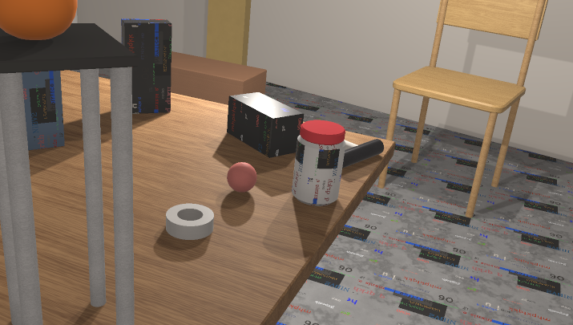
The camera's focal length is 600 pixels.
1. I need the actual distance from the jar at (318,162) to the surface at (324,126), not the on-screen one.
About 5.4 centimeters.
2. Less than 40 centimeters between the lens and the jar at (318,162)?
No.
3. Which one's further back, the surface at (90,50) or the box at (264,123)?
The box at (264,123).
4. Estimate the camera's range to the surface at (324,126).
About 82.7 centimeters.
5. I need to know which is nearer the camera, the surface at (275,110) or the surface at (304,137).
The surface at (304,137).
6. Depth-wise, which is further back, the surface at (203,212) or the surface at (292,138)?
The surface at (292,138).
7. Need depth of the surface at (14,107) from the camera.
About 38.9 centimeters.
